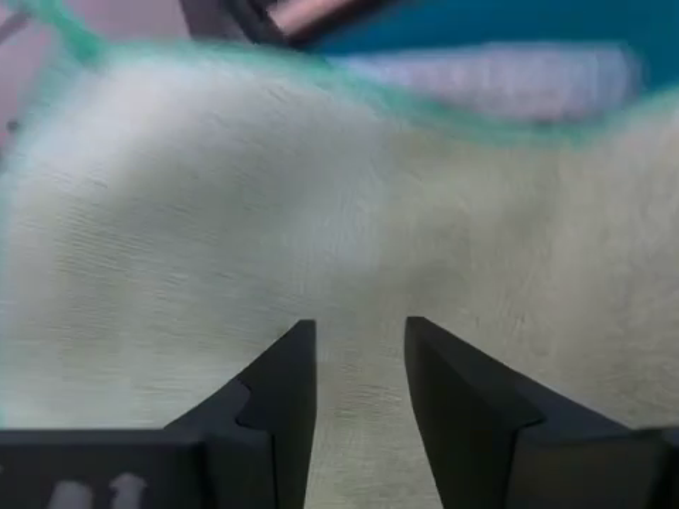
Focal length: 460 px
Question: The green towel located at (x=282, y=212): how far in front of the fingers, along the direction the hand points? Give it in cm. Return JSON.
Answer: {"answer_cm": 6.2}

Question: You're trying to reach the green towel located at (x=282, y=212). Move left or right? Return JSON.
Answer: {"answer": "left"}

